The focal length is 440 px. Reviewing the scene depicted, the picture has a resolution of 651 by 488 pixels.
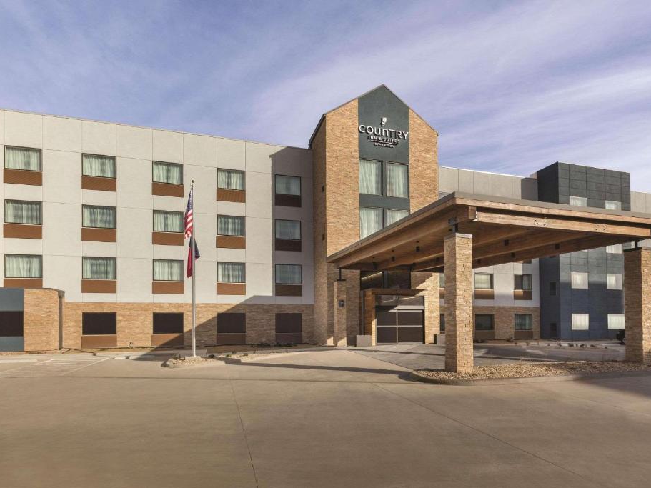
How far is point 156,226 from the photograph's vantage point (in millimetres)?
32914

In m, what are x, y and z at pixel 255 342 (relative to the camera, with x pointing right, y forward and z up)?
(-5.40, 33.98, -7.58)

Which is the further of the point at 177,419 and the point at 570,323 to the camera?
the point at 570,323

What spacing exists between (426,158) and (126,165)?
23065mm

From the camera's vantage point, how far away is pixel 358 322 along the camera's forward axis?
105ft

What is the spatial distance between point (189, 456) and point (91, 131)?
30.2 m

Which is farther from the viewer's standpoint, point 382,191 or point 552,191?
point 552,191

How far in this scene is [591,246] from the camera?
22.9 meters

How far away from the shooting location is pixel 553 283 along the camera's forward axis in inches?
1683

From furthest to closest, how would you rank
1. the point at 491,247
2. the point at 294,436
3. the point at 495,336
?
the point at 495,336 > the point at 491,247 > the point at 294,436

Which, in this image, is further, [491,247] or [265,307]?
[265,307]

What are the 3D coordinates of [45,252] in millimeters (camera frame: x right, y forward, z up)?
(-19418, 30311, -593)

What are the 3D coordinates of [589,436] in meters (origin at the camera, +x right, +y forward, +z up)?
(5.50, 9.36, -4.00)

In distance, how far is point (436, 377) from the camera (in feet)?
52.7

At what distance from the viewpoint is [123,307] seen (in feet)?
103

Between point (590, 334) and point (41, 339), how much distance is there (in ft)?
151

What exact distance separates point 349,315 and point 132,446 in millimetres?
24024

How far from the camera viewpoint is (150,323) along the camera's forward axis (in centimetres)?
3191

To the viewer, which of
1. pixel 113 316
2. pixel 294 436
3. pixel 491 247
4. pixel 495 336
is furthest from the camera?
pixel 495 336

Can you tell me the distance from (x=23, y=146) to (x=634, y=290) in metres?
37.1

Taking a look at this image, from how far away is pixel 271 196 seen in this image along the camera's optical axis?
35.6 metres

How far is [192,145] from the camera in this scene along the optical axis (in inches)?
1337

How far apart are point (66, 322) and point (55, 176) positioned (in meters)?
10.2
